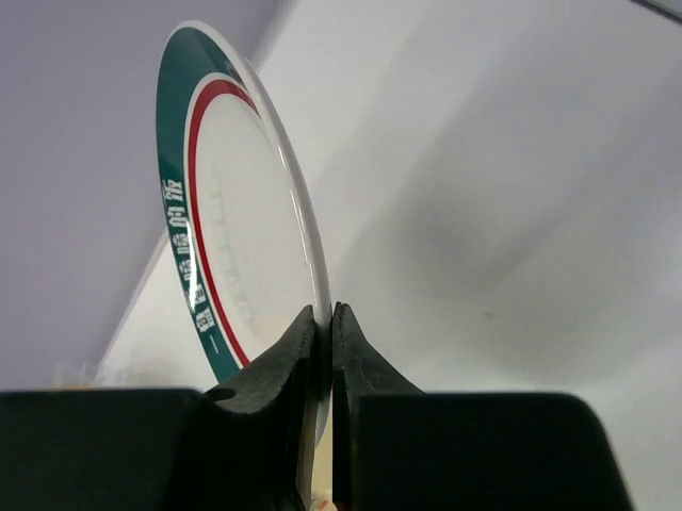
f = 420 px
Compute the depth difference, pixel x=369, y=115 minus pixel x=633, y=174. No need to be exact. 0.17 metres.
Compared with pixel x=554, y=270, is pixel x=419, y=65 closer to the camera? No.
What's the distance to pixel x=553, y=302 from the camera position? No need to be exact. 0.26 metres.
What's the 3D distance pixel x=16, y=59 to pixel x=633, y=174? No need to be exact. 0.61 metres.
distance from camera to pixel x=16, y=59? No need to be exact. 0.47 metres.
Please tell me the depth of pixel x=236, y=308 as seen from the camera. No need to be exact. 0.25 metres.
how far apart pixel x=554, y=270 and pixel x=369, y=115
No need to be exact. 0.23 metres.
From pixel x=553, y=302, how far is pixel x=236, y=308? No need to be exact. 0.20 metres.
